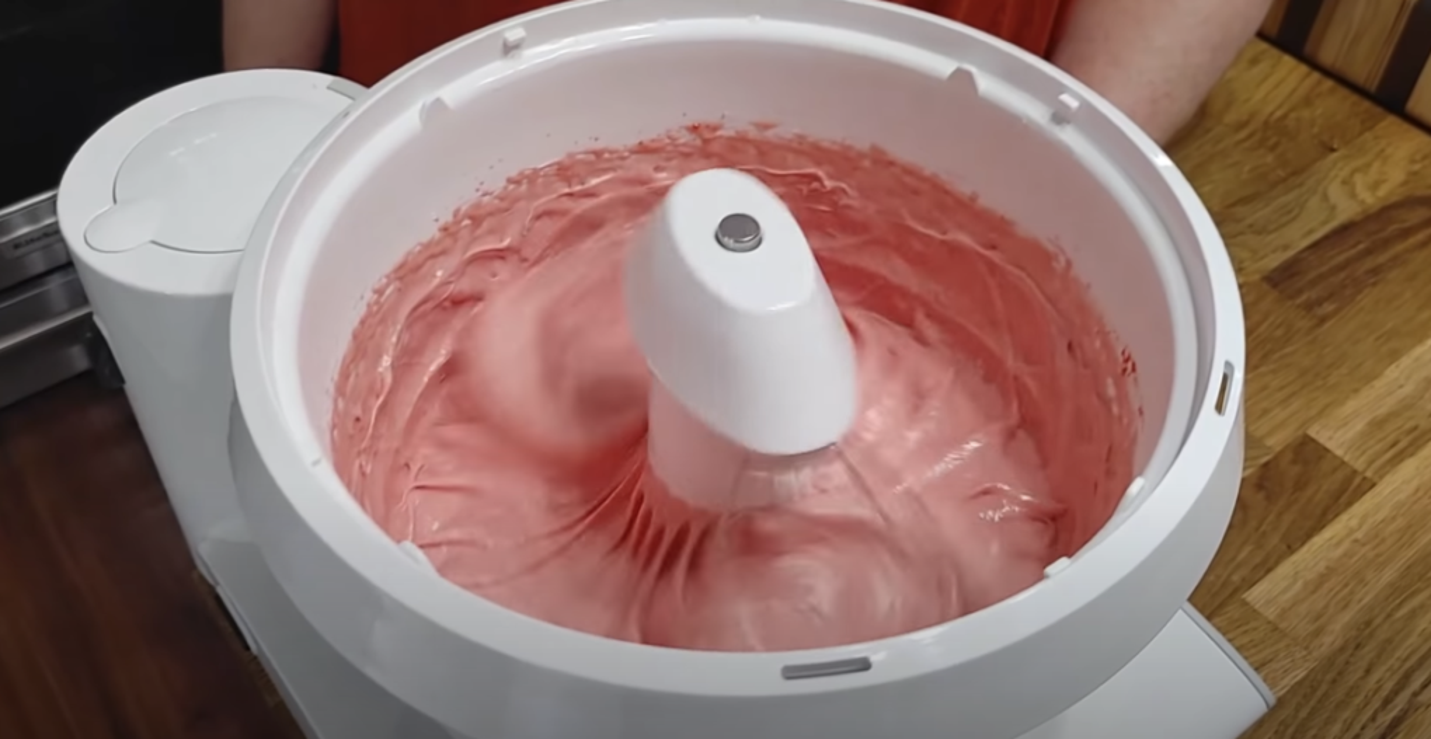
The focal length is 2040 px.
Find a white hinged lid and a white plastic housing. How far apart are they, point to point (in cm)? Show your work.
White hinged lid: pixel (198, 159), depth ≈ 59.2 cm
White plastic housing: pixel (187, 254), depth ≈ 56.6 cm
Gap across the image ≈ 2.9 cm
Depth gap = 59.2 - 56.6 = 2.6 cm
Distance = sqrt(gap across the image^2 + depth gap^2) = sqrt(2.9^2 + 2.6^2) = 3.9 cm
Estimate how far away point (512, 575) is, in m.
0.589
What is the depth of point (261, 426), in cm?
50.2
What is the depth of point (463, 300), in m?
0.644
